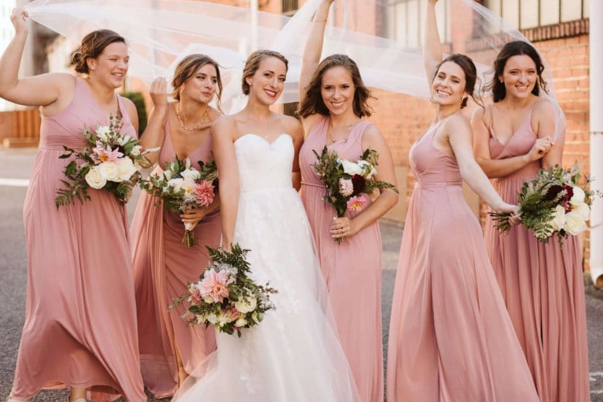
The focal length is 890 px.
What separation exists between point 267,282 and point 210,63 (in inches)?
61.9

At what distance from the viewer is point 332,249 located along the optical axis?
5.11 meters

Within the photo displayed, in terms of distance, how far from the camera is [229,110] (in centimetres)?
650

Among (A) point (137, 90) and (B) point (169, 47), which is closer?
(B) point (169, 47)

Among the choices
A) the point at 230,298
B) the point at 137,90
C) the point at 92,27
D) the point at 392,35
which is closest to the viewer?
the point at 230,298

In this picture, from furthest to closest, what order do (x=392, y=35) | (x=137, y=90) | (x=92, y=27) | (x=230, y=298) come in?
(x=137, y=90) → (x=392, y=35) → (x=92, y=27) → (x=230, y=298)

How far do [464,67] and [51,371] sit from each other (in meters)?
3.01

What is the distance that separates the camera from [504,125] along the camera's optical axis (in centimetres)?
542

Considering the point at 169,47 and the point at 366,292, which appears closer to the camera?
the point at 366,292

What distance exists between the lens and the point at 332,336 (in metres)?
4.96

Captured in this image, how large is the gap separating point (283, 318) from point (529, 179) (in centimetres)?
170

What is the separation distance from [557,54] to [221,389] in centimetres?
614

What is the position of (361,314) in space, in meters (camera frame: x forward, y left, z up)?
(5.06, -0.34, -0.64)

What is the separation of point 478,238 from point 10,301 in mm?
5376

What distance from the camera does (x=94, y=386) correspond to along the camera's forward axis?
541 centimetres

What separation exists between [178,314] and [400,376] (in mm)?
1633

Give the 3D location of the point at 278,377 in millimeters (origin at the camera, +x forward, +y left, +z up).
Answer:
(4857, 129, -963)

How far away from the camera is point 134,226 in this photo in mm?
6194

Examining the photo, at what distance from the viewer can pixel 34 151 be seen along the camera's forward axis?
43811 mm

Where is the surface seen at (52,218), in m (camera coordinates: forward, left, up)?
(5.23, 1.47, -0.10)

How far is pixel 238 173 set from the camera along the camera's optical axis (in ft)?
16.9

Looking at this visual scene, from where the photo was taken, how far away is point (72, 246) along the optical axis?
5.27 metres

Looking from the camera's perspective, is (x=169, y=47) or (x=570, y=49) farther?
(x=570, y=49)
